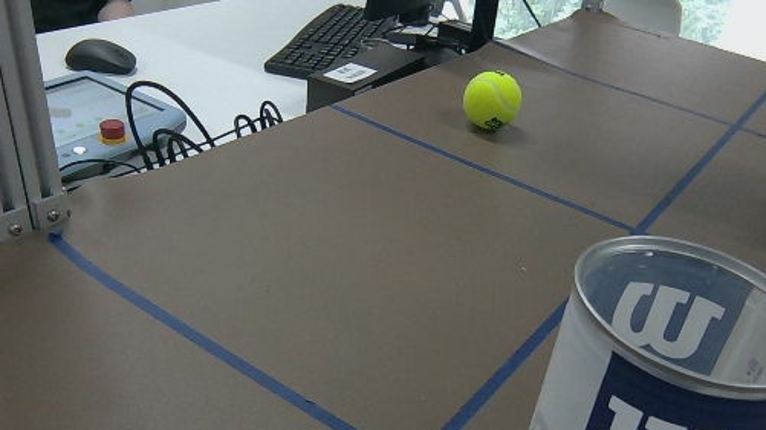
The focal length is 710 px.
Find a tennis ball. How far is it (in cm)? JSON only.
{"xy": [493, 95], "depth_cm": 82.4}
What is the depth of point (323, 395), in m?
0.467
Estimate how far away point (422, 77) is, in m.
0.982
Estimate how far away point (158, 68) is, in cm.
116.8
